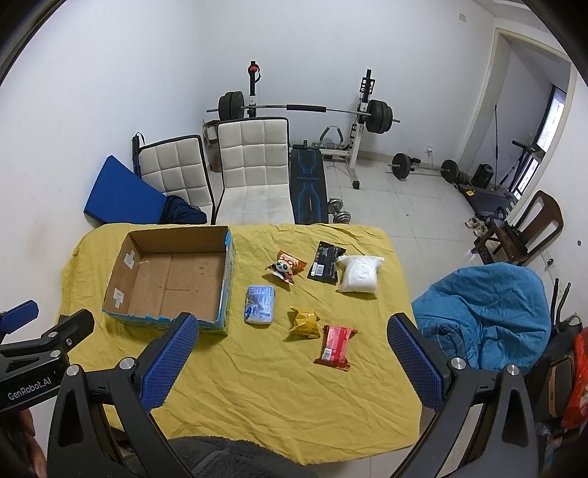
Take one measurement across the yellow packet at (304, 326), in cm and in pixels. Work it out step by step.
Actual span ≈ 6.0 cm
Edge pixels: (302, 336), (308, 311)
Apparent span = √((308 - 302)² + (336 - 311)²) = 26 px
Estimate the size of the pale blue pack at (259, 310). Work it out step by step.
Actual span ≈ 10.0 cm
Edge pixels: (258, 325), (261, 285)
Apparent span = √((261 - 258)² + (325 - 285)²) = 40 px
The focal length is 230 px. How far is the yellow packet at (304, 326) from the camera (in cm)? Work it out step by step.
Depth = focal length × actual span / apparent span = 230 × 6.0 / 26 = 53.1 cm
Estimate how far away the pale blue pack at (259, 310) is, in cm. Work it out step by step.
Depth = focal length × actual span / apparent span = 230 × 10.0 / 40 = 57.5 cm
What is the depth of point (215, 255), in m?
0.64
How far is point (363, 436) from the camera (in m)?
0.37
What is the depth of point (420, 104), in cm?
172.5
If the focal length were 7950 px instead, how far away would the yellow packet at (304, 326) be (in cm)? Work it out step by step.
Depth = focal length × actual span / apparent span = 7950 × 6.0 / 26 = 1834.6 cm
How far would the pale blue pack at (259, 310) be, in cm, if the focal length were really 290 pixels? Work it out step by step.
Depth = focal length × actual span / apparent span = 290 × 10.0 / 40 = 72.5 cm
